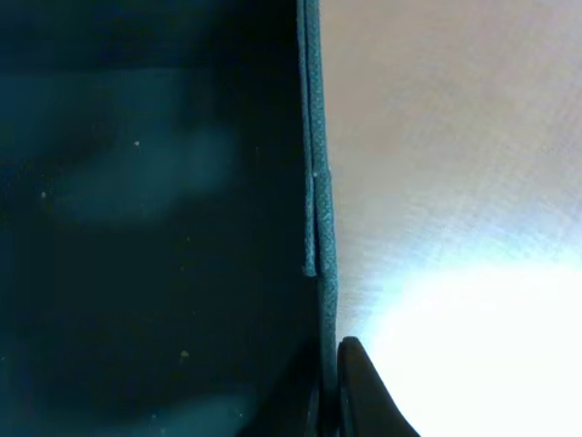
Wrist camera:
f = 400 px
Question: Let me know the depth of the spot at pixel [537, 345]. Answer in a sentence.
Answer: It's about 0.138 m away.

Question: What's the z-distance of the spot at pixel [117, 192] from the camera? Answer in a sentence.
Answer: The depth is 0.149 m.

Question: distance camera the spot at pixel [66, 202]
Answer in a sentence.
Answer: That's 0.150 m.

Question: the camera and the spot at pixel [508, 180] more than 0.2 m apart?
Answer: no

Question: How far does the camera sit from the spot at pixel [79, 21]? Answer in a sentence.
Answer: The camera is 0.144 m from the spot at pixel [79, 21].

